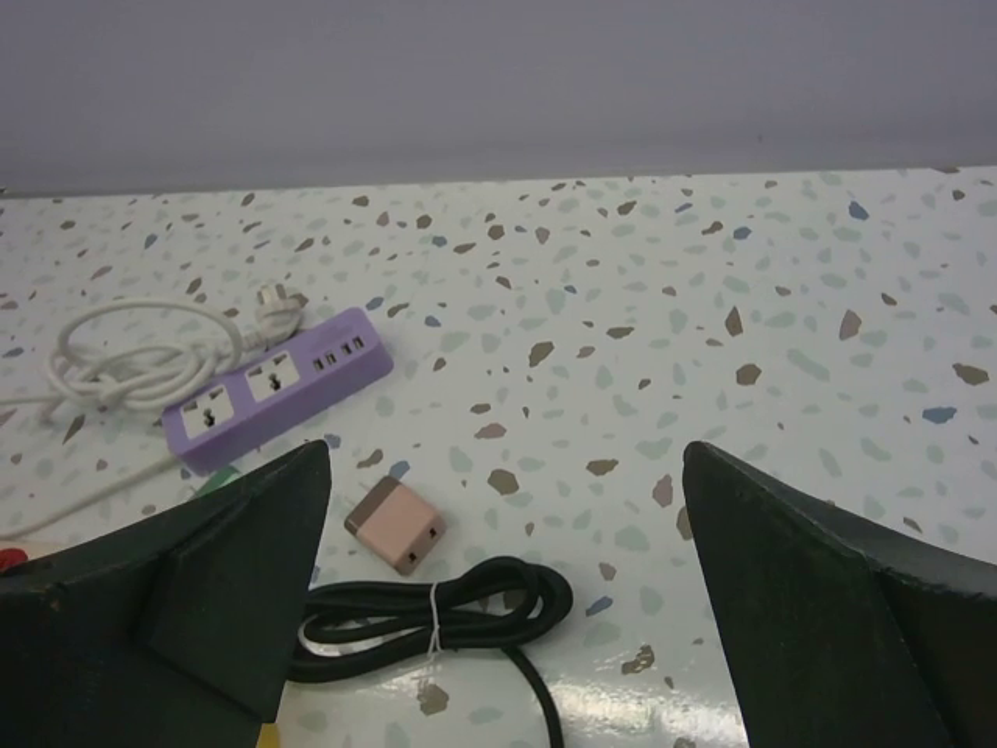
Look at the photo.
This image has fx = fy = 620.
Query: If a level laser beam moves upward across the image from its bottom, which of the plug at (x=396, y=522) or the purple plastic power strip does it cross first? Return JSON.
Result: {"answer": "the plug"}
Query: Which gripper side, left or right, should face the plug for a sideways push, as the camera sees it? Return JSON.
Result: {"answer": "left"}
